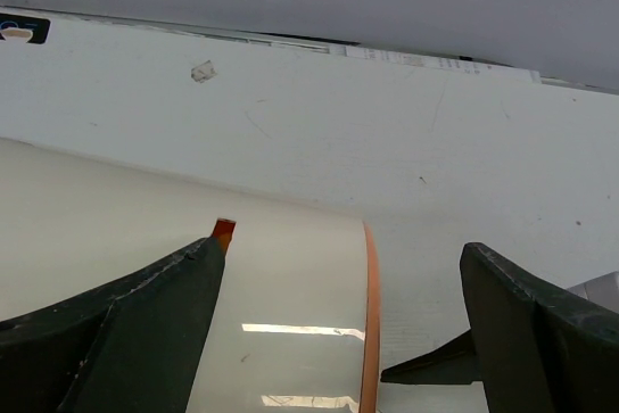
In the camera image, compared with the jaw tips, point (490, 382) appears lower.
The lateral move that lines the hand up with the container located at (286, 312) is 0.018 m left.
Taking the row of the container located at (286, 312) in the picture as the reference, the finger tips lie above it.
